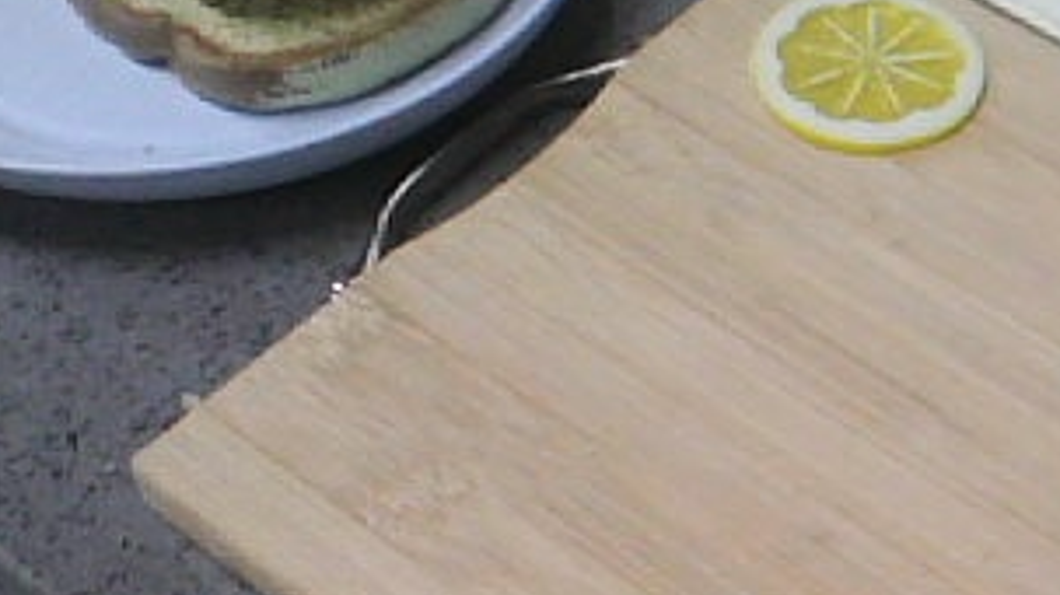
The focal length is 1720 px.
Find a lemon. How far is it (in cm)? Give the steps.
Position in the image: (865, 71)
Edges: (750, 70), (984, 70)
Apparent size = 984 − 750 = 234 px
Real size ≈ 5.9 cm
Distance = focal length × real size / apparent size = 1720 × 5.9 / 234 = 43.4 cm
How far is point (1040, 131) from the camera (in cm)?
42.5
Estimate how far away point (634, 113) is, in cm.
42.5
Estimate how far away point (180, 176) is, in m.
0.399
